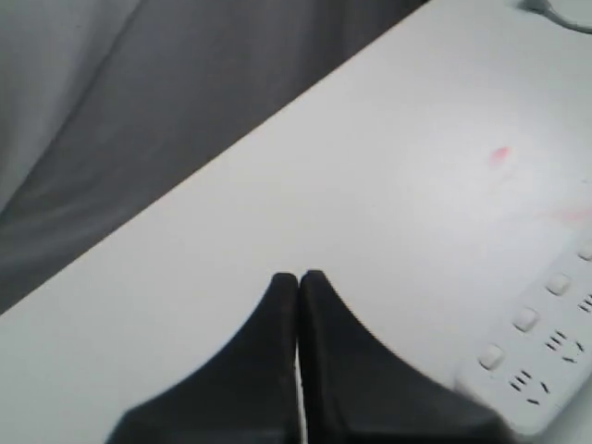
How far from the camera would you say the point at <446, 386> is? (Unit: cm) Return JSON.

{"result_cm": 37.9}

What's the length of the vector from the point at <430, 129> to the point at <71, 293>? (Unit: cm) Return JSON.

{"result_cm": 49.9}

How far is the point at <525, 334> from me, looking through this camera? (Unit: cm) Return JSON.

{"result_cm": 35.6}

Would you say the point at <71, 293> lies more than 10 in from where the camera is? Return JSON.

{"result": true}

